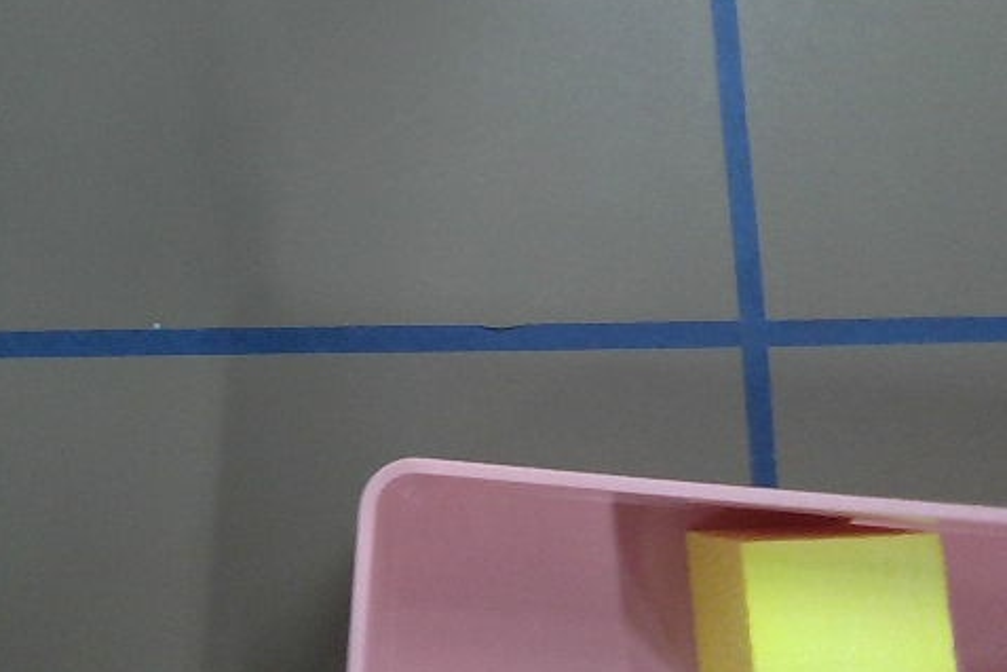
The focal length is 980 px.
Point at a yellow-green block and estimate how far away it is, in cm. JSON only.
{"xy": [826, 645], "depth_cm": 29.9}
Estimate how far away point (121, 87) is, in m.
0.381
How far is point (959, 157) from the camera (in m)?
0.381
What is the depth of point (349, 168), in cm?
37.9
